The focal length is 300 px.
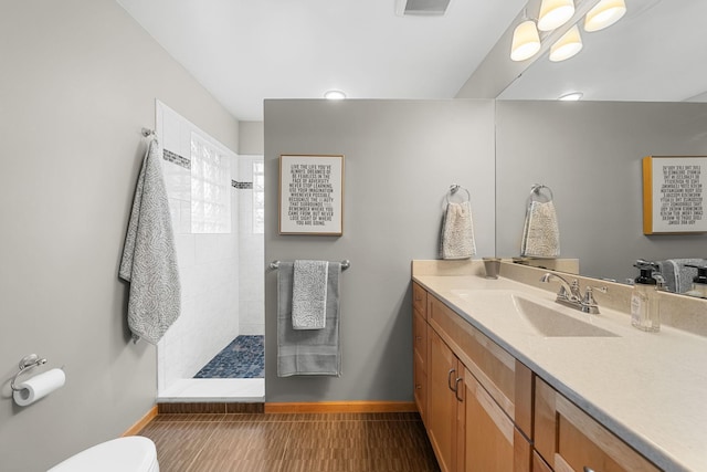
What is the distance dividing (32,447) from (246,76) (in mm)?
2420

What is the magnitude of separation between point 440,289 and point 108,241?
1.76 meters

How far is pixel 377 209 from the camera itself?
1947 millimetres

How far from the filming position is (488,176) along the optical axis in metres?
1.96

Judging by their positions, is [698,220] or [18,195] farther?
[18,195]

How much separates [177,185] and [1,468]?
5.59 feet

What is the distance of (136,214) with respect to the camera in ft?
5.55

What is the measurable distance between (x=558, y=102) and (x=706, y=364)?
46.9 inches

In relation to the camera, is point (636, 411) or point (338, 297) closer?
point (636, 411)

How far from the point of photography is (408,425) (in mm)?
1825

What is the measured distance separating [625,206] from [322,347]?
164 cm

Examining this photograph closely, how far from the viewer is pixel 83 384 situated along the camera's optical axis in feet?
4.65

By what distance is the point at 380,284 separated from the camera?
1959 mm

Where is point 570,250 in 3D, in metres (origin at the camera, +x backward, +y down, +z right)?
(-1.34, 0.07, 0.98)

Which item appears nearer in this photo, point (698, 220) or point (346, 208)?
point (698, 220)

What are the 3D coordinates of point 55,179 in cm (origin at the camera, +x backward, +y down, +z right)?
(-129, -24, -129)

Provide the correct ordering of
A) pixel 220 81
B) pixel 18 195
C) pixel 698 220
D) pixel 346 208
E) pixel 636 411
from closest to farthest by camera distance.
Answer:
pixel 636 411 < pixel 698 220 < pixel 18 195 < pixel 346 208 < pixel 220 81

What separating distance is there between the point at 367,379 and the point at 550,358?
1517 mm

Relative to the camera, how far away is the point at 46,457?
4.00 ft

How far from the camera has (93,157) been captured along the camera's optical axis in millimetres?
1478

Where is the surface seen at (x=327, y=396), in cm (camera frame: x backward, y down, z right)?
(-195, 106, -17)

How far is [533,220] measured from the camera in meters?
1.59

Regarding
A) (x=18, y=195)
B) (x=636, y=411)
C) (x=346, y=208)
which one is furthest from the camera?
(x=346, y=208)
